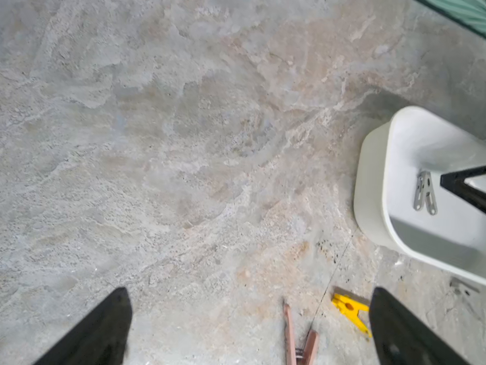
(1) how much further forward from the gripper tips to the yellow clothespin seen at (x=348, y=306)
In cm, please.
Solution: About 13.3cm.
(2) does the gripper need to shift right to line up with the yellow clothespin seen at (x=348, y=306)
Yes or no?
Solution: Yes.
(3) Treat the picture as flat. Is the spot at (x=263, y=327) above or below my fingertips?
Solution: Below.
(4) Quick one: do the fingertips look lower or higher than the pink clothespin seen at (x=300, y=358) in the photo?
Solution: Higher.
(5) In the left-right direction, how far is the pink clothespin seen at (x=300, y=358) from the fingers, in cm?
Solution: 5.1cm right.
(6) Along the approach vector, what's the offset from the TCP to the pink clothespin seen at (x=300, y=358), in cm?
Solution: About 9.3cm.
